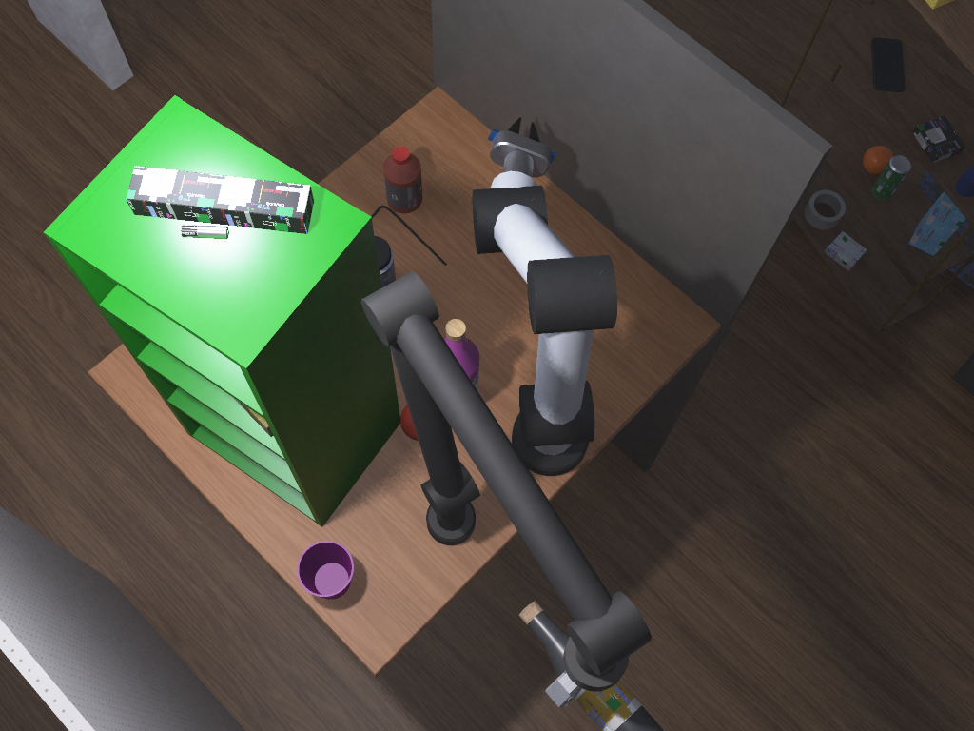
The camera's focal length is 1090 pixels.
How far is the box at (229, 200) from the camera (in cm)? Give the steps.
Real span ≈ 20.2 cm
Endpoints: (128, 189), (311, 209)
Span in the image = √((311 − 128)² + (209 − 189)²) = 184 px
Distance = focal length × real span / span in the image = 1090 × 20.2 / 184 = 119.7 cm
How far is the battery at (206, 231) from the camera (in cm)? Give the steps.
Real span ≈ 5.2 cm
Endpoints: (181, 230), (228, 232)
Span in the image = √((228 − 181)² + (232 − 230)²) = 47 px
Distance = focal length × real span / span in the image = 1090 × 5.2 / 47 = 120.6 cm
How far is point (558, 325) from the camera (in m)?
1.45
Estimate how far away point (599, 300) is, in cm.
143.2
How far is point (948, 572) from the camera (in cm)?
273.0
